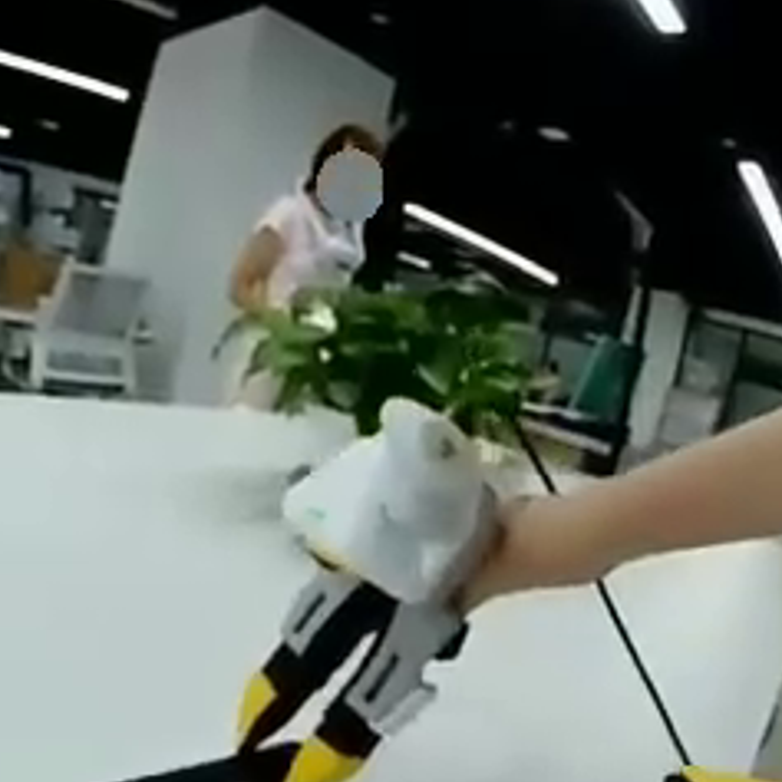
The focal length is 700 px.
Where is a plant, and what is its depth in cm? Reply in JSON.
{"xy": [348, 351], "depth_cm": 81.2}
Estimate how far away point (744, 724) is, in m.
0.474
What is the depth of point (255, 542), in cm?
71.6
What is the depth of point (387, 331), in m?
0.802
